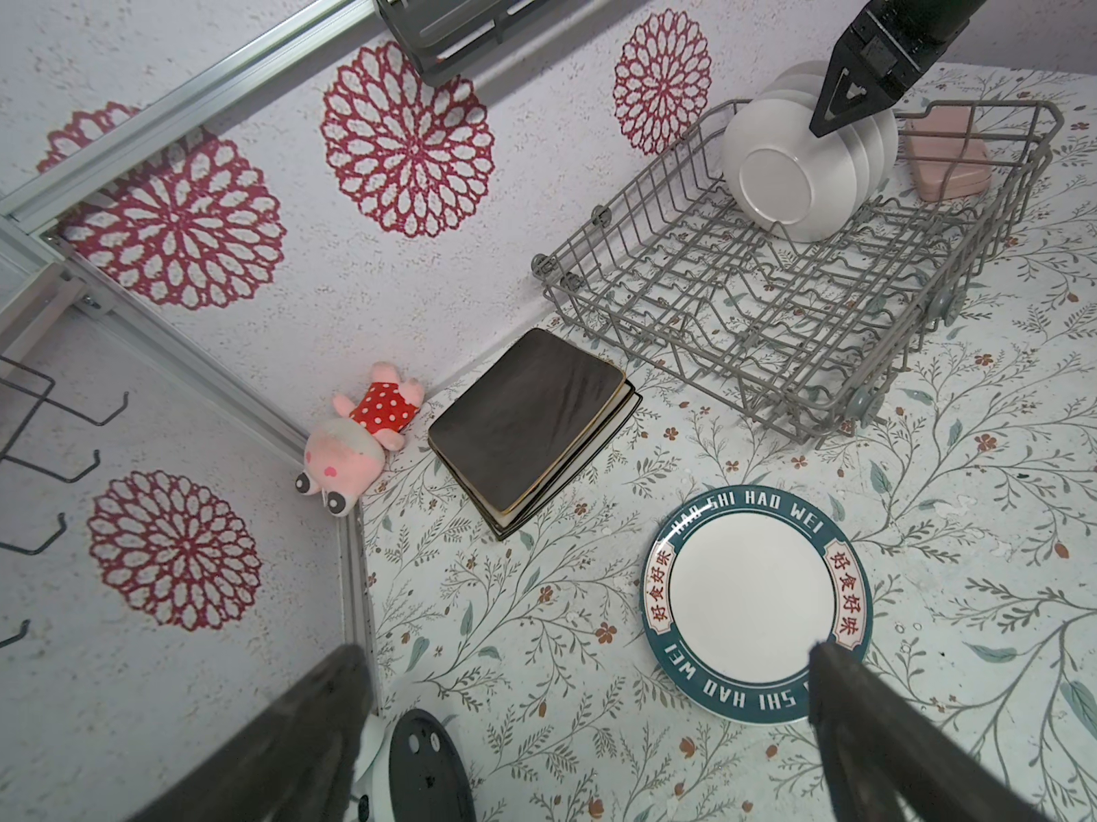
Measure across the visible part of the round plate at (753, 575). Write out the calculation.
True size ≈ 17.8 cm
Edges: (676, 683), (828, 518)
Apparent size = √((828 − 676)² + (683 − 518)²) = 224 px
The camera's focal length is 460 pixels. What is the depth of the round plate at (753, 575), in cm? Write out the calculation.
Distance from the camera = focal length × true size ÷ apparent size = 460 × 17.8 ÷ 224 = 36.6 cm
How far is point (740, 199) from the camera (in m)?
0.618
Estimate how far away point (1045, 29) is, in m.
0.659
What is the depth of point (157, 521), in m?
0.450
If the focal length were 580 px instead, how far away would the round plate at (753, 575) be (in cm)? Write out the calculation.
Distance from the camera = focal length × true size ÷ apparent size = 580 × 17.8 ÷ 224 = 46.1 cm
